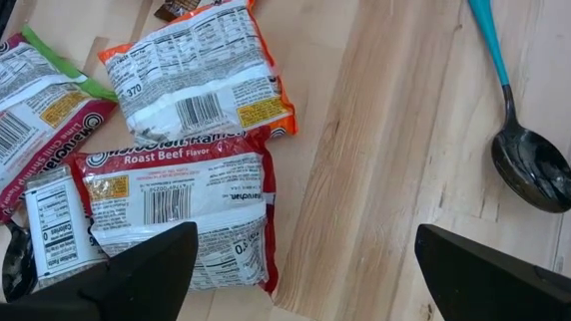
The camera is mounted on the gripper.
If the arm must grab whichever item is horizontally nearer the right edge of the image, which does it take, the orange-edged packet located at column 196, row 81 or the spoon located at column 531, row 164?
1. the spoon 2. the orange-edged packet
1
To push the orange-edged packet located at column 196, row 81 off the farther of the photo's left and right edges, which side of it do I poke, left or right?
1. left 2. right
1
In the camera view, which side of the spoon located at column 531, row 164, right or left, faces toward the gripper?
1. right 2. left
2
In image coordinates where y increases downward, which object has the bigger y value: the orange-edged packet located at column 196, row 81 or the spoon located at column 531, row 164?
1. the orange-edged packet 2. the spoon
2
